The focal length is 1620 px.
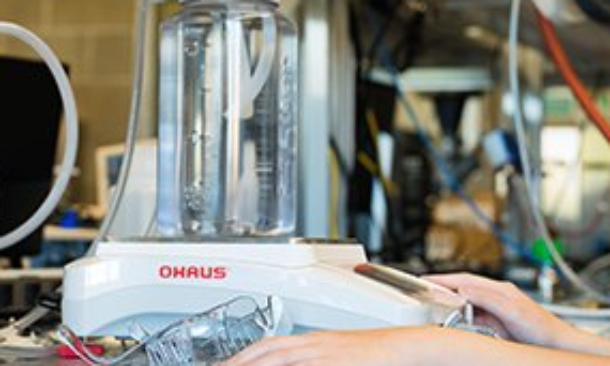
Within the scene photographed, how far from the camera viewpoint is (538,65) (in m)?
4.29

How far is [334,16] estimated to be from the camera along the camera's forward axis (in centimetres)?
268

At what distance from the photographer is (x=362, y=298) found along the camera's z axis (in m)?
1.30

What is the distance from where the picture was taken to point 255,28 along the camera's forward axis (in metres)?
1.61

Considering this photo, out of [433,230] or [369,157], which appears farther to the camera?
[433,230]

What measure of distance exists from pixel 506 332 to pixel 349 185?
49.3 inches

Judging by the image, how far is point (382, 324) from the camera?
1.29 metres

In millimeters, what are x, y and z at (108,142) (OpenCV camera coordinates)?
(-808, -168, 6682)

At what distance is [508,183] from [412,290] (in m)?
2.09

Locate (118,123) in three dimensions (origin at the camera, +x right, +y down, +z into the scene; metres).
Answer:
(-0.76, -0.24, 6.60)

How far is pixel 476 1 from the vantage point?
9.96 ft

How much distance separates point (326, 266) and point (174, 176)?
333 millimetres

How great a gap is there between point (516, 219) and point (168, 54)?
8.58ft

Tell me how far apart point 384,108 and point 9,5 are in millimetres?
3990

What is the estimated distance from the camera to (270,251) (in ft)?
4.36

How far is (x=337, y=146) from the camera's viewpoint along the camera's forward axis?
2.70 meters

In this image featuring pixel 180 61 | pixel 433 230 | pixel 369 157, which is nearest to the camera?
pixel 180 61

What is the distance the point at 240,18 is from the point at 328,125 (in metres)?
0.98

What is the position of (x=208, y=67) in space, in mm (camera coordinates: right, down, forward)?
(-97, -116, 1627)

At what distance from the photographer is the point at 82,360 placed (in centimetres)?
133

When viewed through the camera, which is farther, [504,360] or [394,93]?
[394,93]

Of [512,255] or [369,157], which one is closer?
[369,157]

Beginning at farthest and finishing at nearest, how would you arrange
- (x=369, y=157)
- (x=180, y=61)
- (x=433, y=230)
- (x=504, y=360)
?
(x=433, y=230)
(x=369, y=157)
(x=180, y=61)
(x=504, y=360)
